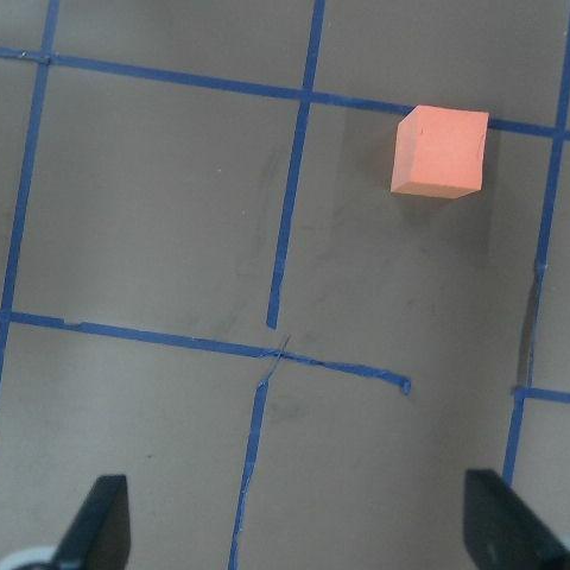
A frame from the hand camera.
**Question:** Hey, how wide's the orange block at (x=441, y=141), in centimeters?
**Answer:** about 7.4 centimeters

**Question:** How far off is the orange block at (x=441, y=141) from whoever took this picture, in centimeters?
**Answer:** about 44.4 centimeters

